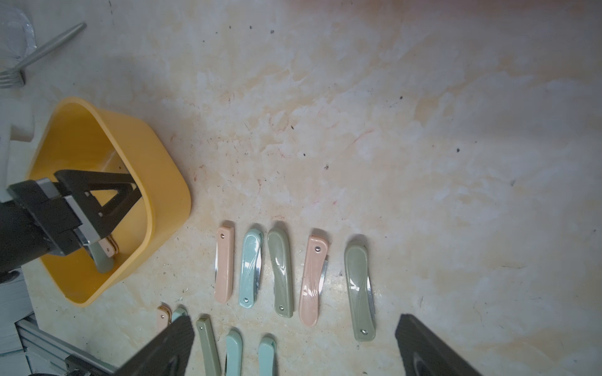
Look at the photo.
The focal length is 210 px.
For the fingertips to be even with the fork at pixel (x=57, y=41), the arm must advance 27.7 cm.
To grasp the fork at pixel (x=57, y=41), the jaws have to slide left.
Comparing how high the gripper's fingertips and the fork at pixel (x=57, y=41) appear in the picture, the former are lower.
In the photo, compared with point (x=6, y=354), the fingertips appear higher.
